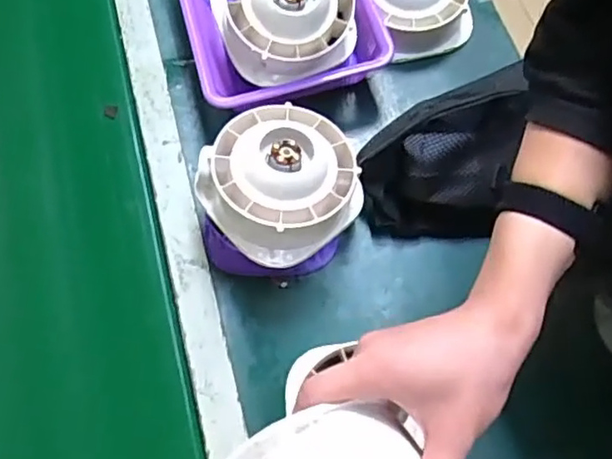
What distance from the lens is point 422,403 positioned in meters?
0.34

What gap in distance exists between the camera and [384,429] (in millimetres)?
352

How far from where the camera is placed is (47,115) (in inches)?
27.17

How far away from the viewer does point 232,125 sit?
0.55 meters

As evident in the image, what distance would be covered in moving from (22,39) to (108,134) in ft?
0.64

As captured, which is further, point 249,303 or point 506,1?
point 506,1

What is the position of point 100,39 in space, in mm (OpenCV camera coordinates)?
(-252, -233, 728)

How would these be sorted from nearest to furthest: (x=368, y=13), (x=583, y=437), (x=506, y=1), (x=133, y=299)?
(x=583, y=437), (x=368, y=13), (x=133, y=299), (x=506, y=1)

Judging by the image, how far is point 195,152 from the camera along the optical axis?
66.4 centimetres

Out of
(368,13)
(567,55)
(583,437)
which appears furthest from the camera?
(368,13)

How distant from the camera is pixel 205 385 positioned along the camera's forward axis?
0.59 meters

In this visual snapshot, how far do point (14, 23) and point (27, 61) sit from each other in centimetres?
6.1

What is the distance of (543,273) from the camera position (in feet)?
1.18

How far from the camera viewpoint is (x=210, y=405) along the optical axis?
58.1 centimetres

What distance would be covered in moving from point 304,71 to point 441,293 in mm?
260

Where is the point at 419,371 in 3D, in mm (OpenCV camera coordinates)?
(60, 75, 343)

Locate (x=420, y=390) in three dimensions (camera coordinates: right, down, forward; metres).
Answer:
(0.060, 0.085, 0.341)

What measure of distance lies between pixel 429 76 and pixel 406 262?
0.22 metres

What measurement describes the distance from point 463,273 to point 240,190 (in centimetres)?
23.6

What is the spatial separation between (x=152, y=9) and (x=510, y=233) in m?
0.54

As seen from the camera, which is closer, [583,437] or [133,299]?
[583,437]

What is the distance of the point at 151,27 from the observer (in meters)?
0.72
